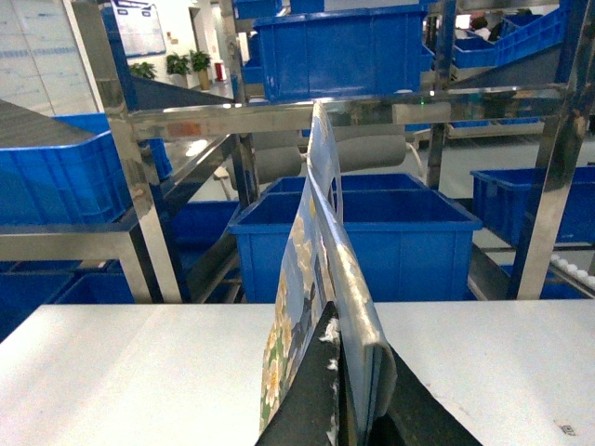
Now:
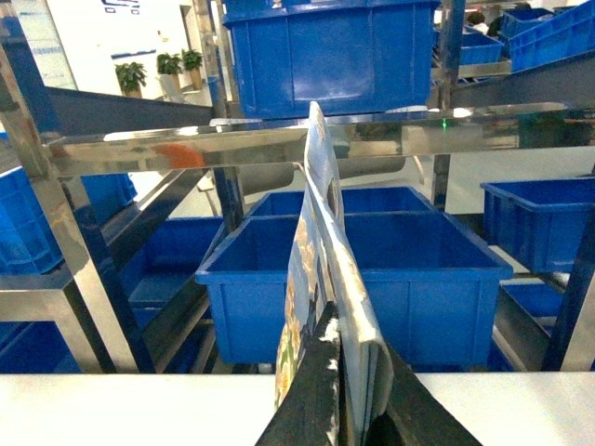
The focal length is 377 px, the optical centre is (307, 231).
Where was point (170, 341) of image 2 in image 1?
[201, 291]
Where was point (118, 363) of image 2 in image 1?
[166, 297]
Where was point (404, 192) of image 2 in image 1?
[402, 177]
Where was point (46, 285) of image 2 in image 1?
[115, 229]
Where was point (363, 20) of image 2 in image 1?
[366, 26]
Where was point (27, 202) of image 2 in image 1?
[98, 165]
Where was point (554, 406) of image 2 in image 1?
[508, 321]
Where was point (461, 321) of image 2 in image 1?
[441, 266]
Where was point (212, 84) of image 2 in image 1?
[233, 80]
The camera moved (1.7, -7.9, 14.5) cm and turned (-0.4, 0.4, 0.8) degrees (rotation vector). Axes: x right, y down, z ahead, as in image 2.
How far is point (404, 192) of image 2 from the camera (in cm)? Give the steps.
In image 1: (402, 177)
Lens distortion: small
Without the rotation = (402, 177) rotated by (0.4, -0.4, -0.8) degrees = (399, 173)
Shift in y = 173 − 192 = -19 px
Pixels from centre = 173 − 231 = -58 px
Depth = (focal length × move down − pixels from centre × move ahead) / shift = (377 × (-7.9) − (-58) × 14.5) / (-19) = (-2978.3 − (-841)) / (-19) = -2137.3 / (-19) = 112.5 cm
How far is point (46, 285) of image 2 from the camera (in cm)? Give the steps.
In image 1: (115, 229)
Lens distortion: small
Without the rotation = (115, 229) rotated by (0.4, -0.4, -0.8) degrees = (112, 229)
Shift in x = 112 − 46 = 66 px
Pixels from centre = 112 − 307 = -195 px
Depth = (focal length × move right − pixels from centre × move ahead) / shift = (377 × 1.7 − (-195) × 14.5) / 66 = (640.9 − (-2827.5)) / 66 = 3468.4 / 66 = 52.6 cm
